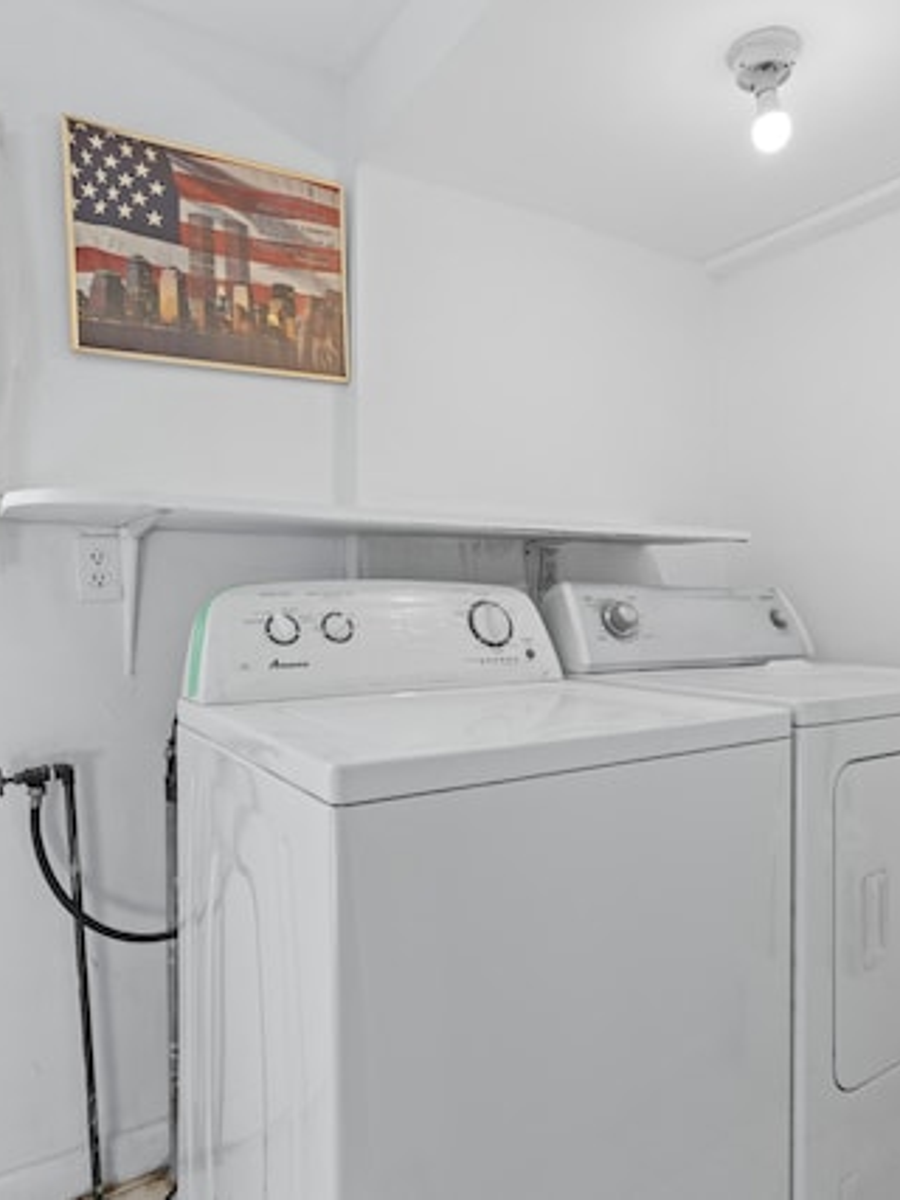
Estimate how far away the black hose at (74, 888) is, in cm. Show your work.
Edge pixels: (29, 786), (172, 942)
Real size: about 37.7 cm
Size in the image = sqrt((172 - 29)^2 + (942 - 786)^2) = 212 px
Focal length: about 820 px
Distance from the camera = focal length * real size / size in the image = 820 * 37.7 / 212 = 145.8 cm
